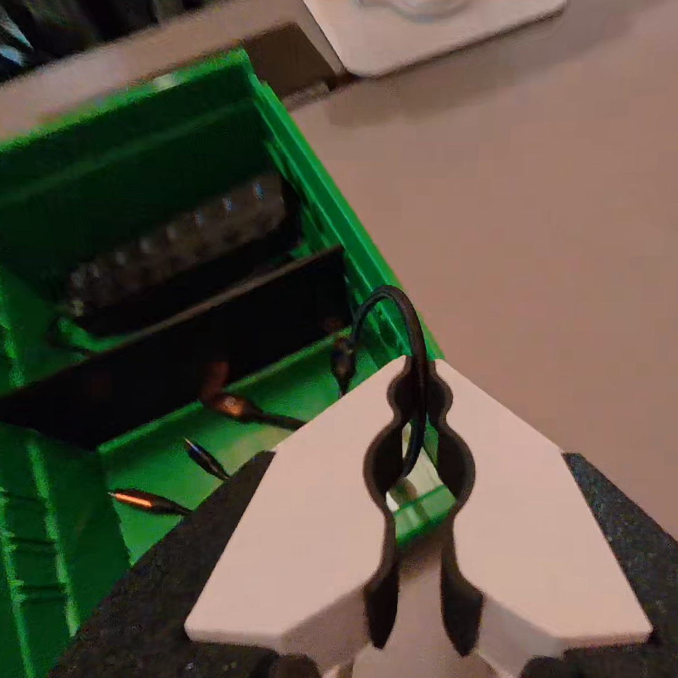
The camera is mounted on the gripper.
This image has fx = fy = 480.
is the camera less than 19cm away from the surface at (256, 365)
No.
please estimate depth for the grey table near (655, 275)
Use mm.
315
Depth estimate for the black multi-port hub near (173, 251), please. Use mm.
345
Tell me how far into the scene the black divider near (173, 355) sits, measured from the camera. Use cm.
28.9
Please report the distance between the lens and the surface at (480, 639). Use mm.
63
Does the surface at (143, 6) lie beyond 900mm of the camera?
Yes.
